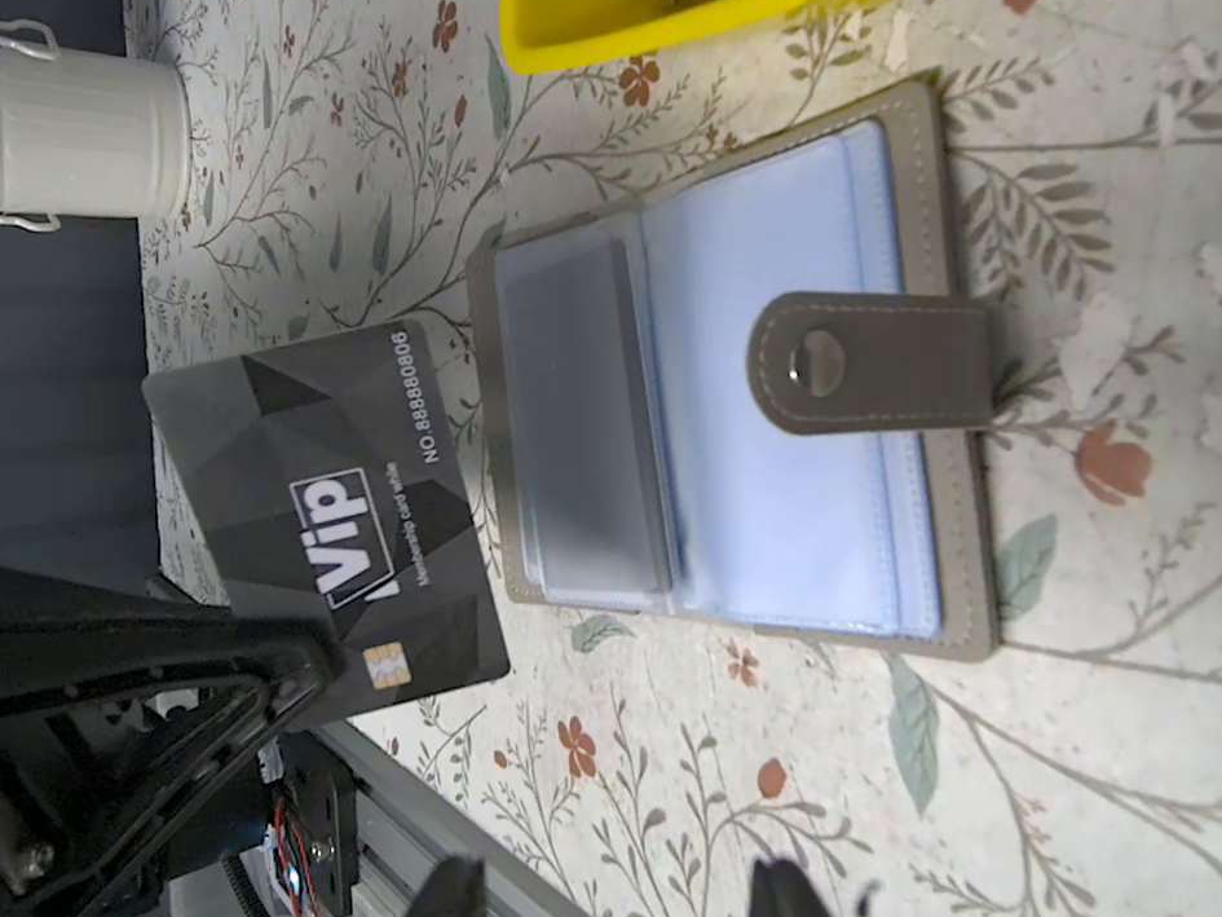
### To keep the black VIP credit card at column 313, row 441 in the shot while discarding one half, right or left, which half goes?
right

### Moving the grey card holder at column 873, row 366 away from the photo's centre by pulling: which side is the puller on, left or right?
right

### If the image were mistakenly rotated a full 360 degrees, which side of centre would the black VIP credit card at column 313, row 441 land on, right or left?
left

